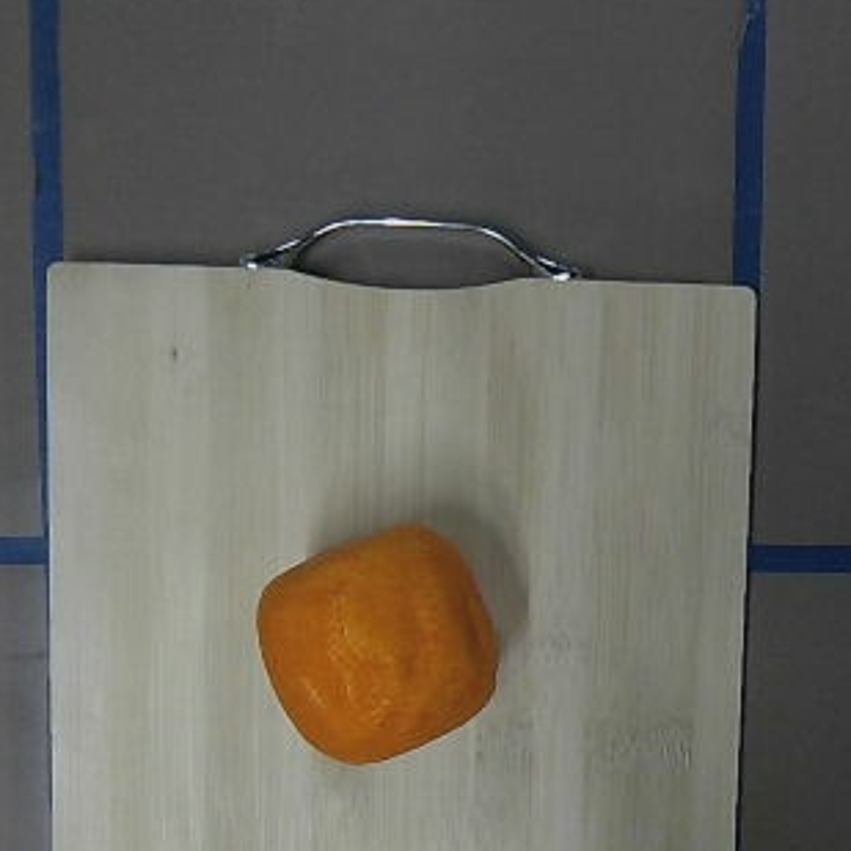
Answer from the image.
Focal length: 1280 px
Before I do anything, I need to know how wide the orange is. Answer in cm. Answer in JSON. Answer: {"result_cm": 6.9}
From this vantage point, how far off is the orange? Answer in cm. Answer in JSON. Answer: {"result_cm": 38.2}
